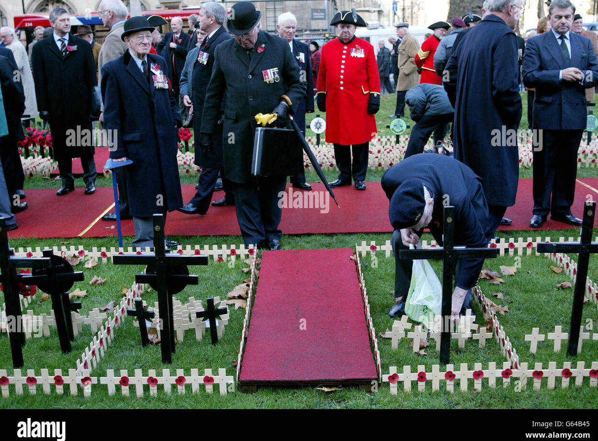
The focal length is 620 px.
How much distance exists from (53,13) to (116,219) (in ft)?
10.8

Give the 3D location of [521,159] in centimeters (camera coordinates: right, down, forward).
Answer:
(359, -99, 1003)

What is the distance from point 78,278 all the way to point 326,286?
2079 millimetres

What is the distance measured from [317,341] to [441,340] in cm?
89

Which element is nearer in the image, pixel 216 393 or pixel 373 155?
pixel 216 393

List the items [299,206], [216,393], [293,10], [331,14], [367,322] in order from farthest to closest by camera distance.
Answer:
[293,10] > [331,14] > [299,206] > [367,322] > [216,393]

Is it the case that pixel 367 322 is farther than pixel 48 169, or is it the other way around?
pixel 48 169

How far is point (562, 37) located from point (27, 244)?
6.26 metres

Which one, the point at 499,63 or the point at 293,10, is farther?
the point at 293,10

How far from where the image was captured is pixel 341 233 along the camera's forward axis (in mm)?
7024

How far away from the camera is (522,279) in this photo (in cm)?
559

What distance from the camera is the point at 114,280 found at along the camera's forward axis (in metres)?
5.84

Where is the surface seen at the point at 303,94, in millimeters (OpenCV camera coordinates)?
(43, -1265, 6278)

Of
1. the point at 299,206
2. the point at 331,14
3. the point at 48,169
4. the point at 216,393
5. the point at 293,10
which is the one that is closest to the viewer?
the point at 216,393

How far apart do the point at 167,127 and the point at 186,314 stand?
2.30 meters

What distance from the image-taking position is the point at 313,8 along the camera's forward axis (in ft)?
90.9

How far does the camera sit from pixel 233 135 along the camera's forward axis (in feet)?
20.5

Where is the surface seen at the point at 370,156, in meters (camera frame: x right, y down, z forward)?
(1.19, -1.06, 10.35)

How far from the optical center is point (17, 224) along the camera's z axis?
751cm

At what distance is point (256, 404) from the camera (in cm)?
379

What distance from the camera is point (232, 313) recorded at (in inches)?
200

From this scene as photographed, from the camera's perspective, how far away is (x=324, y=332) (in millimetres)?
4570

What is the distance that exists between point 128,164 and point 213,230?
1.48 meters
